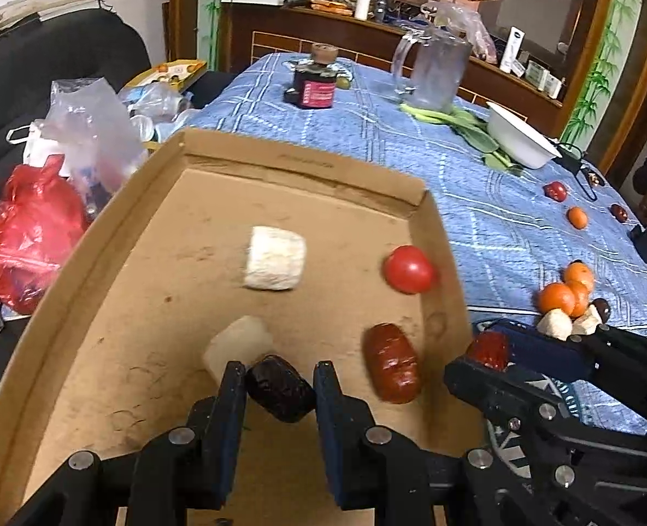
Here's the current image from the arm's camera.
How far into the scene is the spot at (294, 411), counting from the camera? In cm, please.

About 10.6 cm.

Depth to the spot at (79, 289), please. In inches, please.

About 5.3 in from the camera.

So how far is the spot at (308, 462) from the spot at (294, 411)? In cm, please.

Around 4.7 cm.

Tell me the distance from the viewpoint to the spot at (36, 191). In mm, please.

About 398 mm from the camera.

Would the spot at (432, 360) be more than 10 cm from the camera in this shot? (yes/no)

yes

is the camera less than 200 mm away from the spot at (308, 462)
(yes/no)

yes

